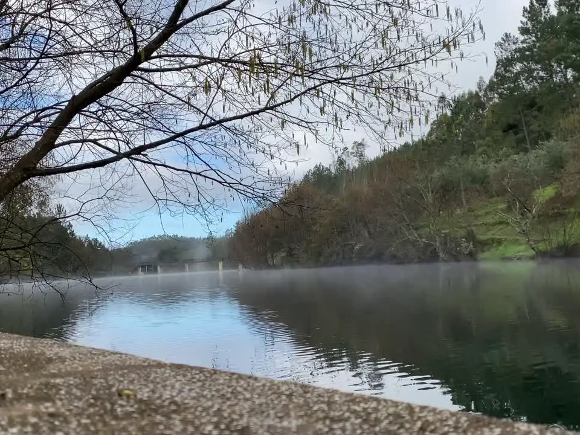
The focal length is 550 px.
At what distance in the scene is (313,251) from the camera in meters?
67.6

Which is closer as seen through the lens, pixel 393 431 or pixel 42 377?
pixel 393 431

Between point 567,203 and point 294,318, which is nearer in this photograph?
point 294,318

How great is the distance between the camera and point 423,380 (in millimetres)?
9345

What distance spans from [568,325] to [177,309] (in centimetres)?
1666

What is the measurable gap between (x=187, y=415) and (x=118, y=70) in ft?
12.1

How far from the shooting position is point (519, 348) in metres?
11.2

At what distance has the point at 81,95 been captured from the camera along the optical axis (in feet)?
19.1

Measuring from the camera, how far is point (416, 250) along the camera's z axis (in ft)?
181

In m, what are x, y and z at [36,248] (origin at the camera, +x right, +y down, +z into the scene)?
(-3.74, 0.46, 7.96)

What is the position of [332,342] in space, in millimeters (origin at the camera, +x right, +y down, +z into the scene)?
(1050, 3100, 13561)

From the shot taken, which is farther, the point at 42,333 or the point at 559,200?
the point at 559,200

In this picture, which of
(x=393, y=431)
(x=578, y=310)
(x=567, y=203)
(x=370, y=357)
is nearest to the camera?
(x=393, y=431)

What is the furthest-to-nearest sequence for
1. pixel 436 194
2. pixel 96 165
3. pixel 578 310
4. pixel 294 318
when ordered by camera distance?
pixel 436 194 > pixel 294 318 > pixel 578 310 > pixel 96 165

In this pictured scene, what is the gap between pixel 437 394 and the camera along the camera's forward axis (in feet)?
27.6

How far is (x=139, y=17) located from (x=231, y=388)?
11.8 ft

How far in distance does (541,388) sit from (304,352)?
532cm

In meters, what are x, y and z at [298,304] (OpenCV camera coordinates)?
(0.35, 3.75, 23.65)

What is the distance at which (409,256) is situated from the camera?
56.3 m

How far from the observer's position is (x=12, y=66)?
6416 millimetres

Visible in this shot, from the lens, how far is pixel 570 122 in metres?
38.1

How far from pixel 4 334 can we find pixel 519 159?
52.5m

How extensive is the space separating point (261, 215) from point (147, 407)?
9.36ft
